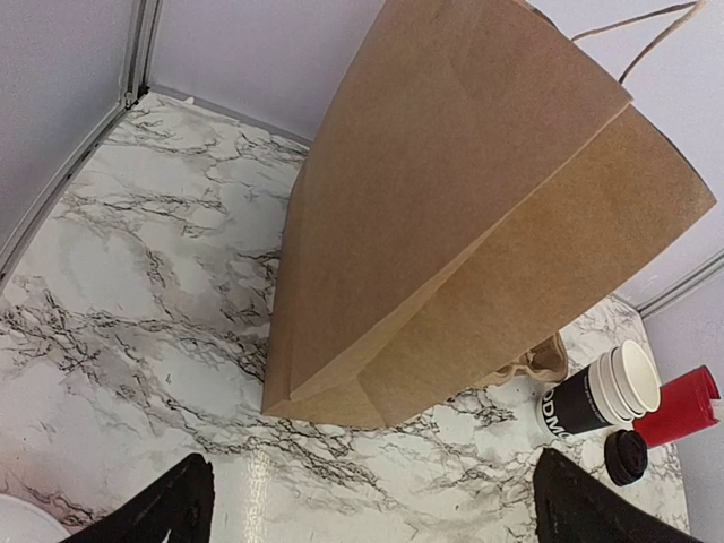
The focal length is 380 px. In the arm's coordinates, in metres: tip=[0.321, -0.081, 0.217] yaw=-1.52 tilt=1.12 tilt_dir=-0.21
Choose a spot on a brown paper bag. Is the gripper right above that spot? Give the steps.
Brown paper bag: at (453, 226)
Going straight down, the gripper lands at: (240, 496)
Offset right in the picture ≈ 0.021 m
Offset up in the picture ≈ 0.081 m
Picture right, in the arm's axes = (cos(yaw), sin(yaw)) = (cos(-1.52), sin(-1.52)) = (0.051, -0.999)
Picture up, in the arm's axes = (-sin(yaw), cos(yaw)) = (0.999, 0.051)
Move = offset right × picture right + offset up × picture up = 0.021 × (0.051, -0.999) + 0.081 × (0.999, 0.051) = (0.082, -0.017) m
Target = tip + move = (0.321, -0.081) + (0.082, -0.017) = (0.403, -0.098) m
Length of the move = √(0.082² + (-0.017)²) = 0.084 m
Lined up (within 0.02 m)? 0.084 ≥ 0.02, so no
